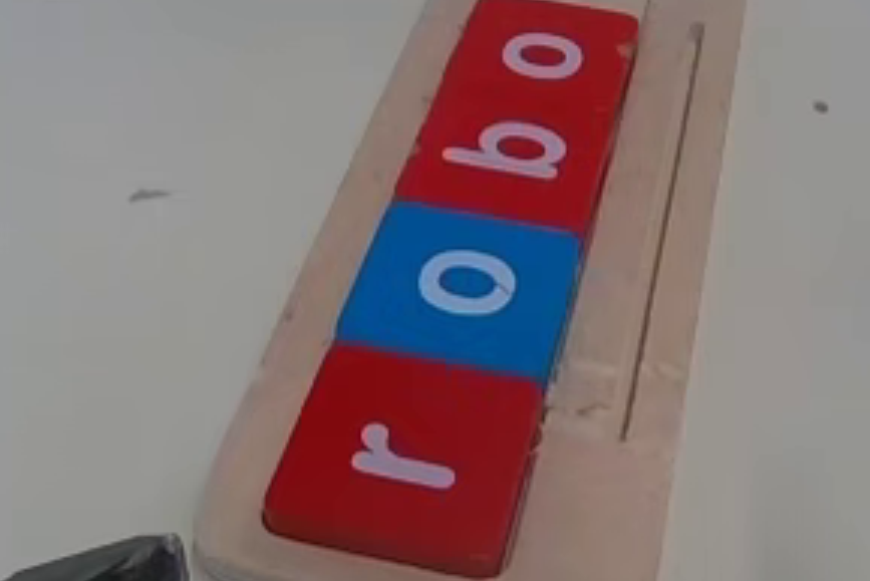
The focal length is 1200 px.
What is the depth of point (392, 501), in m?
0.164
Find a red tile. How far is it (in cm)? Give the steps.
Pixel: (410, 453)
Edge pixels: (292, 434), (522, 484)
Size in the image = √((522 - 292)² + (484 - 434)²) = 235 px
Physical size ≈ 3.3 cm
Distance from the camera = focal length · physical size / size in the image = 1200 · 3.3 / 235 = 16.9 cm
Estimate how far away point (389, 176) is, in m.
0.209
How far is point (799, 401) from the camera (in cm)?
19.0
